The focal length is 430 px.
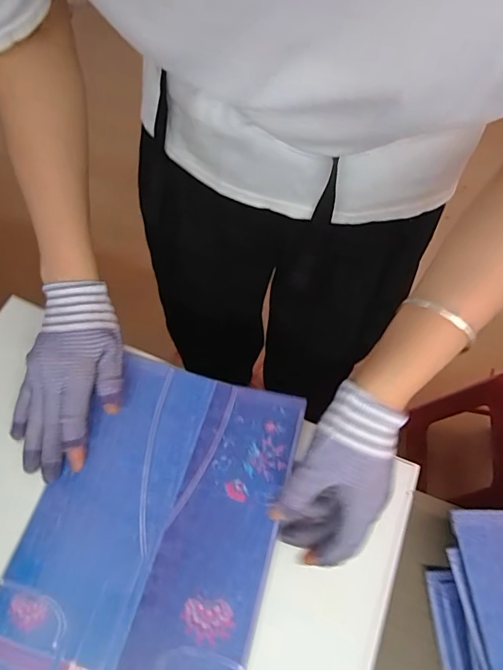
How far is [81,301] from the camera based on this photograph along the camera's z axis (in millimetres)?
372

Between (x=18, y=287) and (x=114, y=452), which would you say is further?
(x=18, y=287)

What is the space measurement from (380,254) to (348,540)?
0.33 meters

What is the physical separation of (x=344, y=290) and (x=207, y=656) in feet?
1.36

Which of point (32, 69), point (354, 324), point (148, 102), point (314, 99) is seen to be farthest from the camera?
point (354, 324)

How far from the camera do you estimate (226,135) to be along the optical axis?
1.314ft

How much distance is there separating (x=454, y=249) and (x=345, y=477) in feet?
0.64

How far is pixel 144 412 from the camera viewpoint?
1.288 feet

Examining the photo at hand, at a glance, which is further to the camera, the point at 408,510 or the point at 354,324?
the point at 354,324

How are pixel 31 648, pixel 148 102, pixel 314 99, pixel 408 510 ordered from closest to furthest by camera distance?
pixel 314 99 < pixel 31 648 < pixel 408 510 < pixel 148 102

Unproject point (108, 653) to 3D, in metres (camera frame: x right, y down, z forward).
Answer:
(-0.110, 0.243, 0.304)

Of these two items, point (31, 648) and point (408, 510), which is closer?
point (31, 648)

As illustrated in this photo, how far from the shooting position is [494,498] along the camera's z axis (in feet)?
2.45

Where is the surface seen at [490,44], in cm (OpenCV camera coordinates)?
(10.4, -12.6, 20.4)

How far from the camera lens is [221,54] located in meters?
0.24

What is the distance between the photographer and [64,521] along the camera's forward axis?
343 millimetres

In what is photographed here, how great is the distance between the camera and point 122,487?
36.2 cm

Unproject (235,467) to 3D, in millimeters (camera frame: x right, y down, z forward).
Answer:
(-15, 120, 376)

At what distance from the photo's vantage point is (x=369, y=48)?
21.6cm

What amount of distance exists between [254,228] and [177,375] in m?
0.20

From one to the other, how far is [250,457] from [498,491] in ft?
1.94

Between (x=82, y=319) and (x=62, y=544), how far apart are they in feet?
0.62

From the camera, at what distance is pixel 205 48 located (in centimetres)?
23.5
